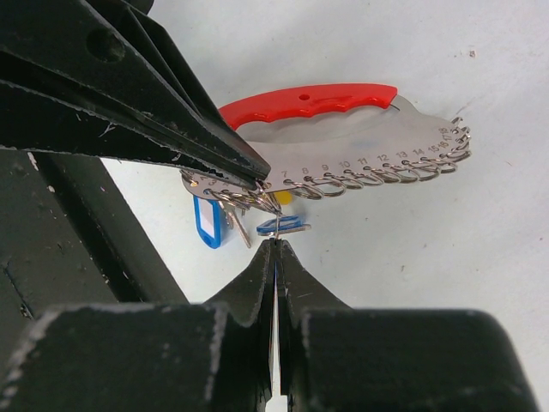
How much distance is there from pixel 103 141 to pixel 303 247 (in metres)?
0.150

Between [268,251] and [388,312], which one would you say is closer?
[388,312]

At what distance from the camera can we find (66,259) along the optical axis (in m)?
0.239

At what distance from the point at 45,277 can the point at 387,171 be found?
244 mm

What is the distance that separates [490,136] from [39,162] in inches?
12.29

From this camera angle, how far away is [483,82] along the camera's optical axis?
21.3 cm

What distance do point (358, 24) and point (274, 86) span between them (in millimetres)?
69

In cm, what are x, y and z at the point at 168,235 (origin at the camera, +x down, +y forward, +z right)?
(1.9, 23.5, -7.7)

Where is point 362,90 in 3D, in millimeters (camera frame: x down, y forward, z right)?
(-74, 211, 53)

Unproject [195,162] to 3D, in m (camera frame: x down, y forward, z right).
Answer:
(-0.017, 0.122, -0.030)

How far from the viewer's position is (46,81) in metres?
0.084

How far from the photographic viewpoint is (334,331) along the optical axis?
0.033 m

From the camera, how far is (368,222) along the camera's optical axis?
0.724ft

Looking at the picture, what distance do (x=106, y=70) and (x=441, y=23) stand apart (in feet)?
0.702

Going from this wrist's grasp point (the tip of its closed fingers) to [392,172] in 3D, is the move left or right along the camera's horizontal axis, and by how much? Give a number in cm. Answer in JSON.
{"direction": "right", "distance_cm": 5.9}

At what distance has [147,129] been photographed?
0.106 metres

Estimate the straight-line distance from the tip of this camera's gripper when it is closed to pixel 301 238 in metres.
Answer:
0.077

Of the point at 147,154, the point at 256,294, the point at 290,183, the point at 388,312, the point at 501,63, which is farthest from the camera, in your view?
the point at 501,63

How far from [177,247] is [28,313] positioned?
121 millimetres

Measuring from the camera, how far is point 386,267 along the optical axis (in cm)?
22.0

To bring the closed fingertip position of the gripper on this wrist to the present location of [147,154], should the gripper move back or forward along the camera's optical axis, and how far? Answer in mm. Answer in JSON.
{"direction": "back", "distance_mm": 39}

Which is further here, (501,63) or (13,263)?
(13,263)

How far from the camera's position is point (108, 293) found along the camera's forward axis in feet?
0.780

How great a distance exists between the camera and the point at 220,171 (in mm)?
130

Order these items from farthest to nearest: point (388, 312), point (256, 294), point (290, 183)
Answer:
point (290, 183) > point (256, 294) > point (388, 312)

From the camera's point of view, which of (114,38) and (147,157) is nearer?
(114,38)

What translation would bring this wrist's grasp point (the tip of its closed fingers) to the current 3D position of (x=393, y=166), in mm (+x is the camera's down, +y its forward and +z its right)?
(-38, 21, 60)
